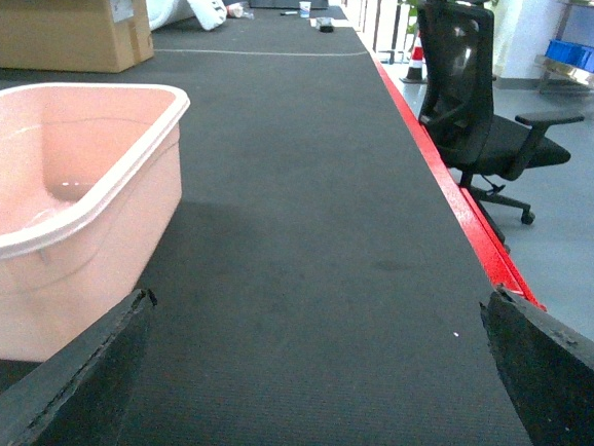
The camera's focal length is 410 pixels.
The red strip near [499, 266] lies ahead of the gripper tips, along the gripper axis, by 11.1 in.
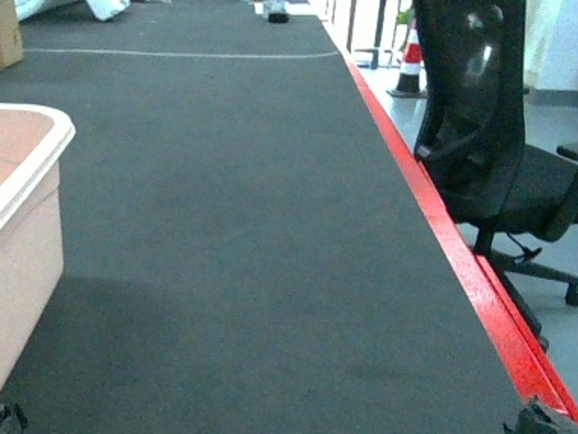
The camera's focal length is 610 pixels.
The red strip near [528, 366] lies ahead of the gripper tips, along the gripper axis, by 11.5 in.
